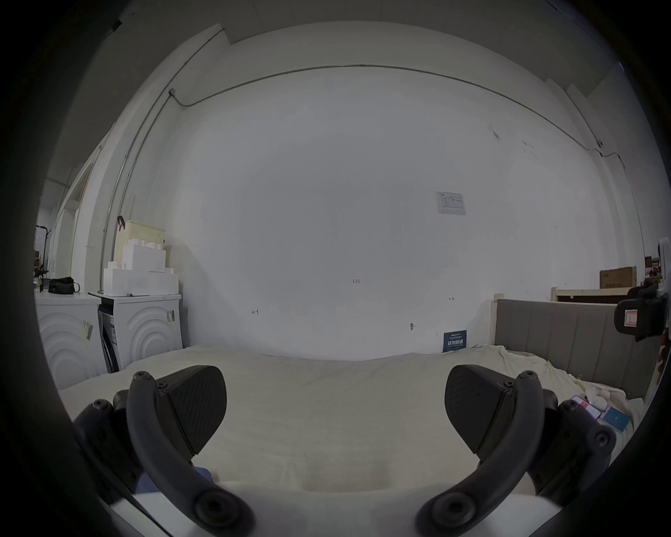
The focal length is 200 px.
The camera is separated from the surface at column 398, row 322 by 112 cm.
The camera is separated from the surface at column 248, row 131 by 133 cm.
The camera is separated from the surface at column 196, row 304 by 122 cm.
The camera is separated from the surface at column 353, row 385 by 74 cm.
